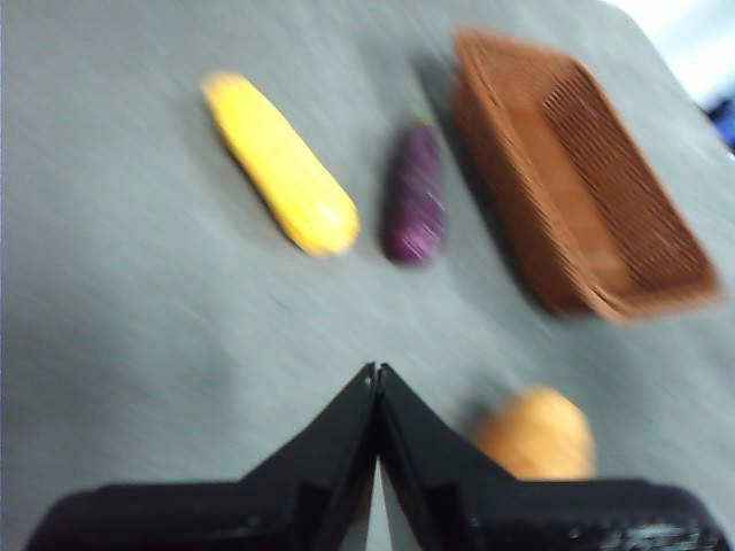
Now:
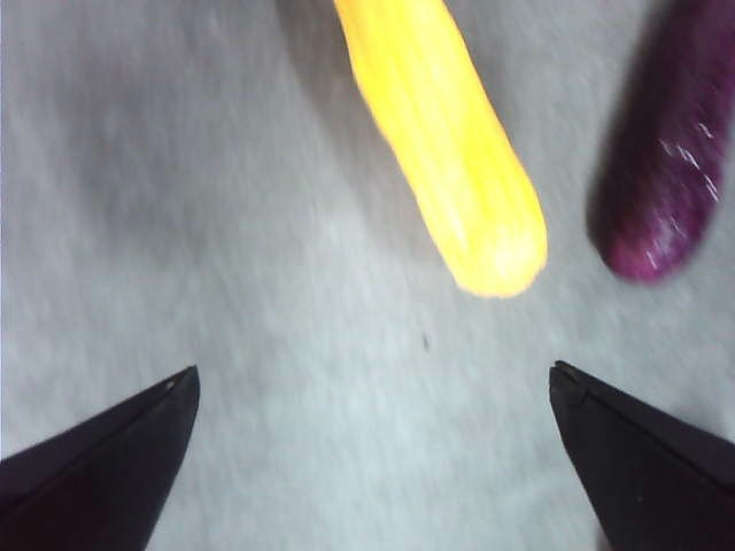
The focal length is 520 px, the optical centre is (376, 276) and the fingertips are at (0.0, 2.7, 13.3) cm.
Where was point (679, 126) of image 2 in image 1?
[415, 178]
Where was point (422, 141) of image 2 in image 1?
[270, 158]
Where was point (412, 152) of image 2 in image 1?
[264, 165]
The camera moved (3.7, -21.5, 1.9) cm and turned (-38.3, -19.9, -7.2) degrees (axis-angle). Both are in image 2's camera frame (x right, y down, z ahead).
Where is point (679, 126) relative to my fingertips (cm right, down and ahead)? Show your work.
Same point in image 1: (415, 178)
Lens distortion: small
Corrected for the turn = (415, 178) rotated by (38.3, 19.9, 7.2) degrees = (750, -353)
Shift in y = -353 − 126 = -479 px
Pixels from centre = -353 − 276 = -629 px
Depth = (focal length × move down − pixels from centre × move ahead) ÷ shift = (520 × (-21.5) − (-629) × 1.9) ÷ (-479) = (-11180 − (-1195.1)) ÷ (-479) = -9984.9 ÷ (-479) = 20.8 cm
Right of the camera = (x − centre x) × depth ÷ focal length = (679 − 376) × 20.8 ÷ 520 = 12.1 cm
Down from the camera = (y − centre y) × depth ÷ focal length = (126 − 276) × 20.8 ÷ 520 = -6.0 cm
Offset = (right, down, depth) − fingertips = (12.1, -6.0, 20.8) − (0.0, 2.7, 13.3) = (12.1, -8.7, 7.5) cm
Would the fingertips close on that exact spot? no
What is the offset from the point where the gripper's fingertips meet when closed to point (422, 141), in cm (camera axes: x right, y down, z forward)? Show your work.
Same point in image 1: (270, 158)
Lens distortion: small
Corrected for the turn = (270, 158) rotated by (38.3, 19.9, 7.2) degrees = (509, -376)
Shift in y = -376 − 141 = -517 px
Pixels from centre = -376 − 276 = -652 px
Depth = (focal length × move down − pixels from centre × move ahead) ÷ shift = (520 × (-21.5) − (-652) × 1.9) ÷ (-517) = (-11180 − (-1238.8)) ÷ (-517) = -9941.2 ÷ (-517) = 19.2 cm
Right of the camera = (x − centre x) × depth ÷ focal length = (422 − 376) × 19.2 ÷ 520 = 1.7 cm
Down from the camera = (y − centre y) × depth ÷ focal length = (141 − 276) × 19.2 ÷ 520 = -5.0 cm
Offset = (right, down, depth) − fingertips = (1.7, -5.0, 19.2) − (0.0, 2.7, 13.3) = (1.7, -7.7, 5.9) cm
Would the fingertips close on that exact spot? no
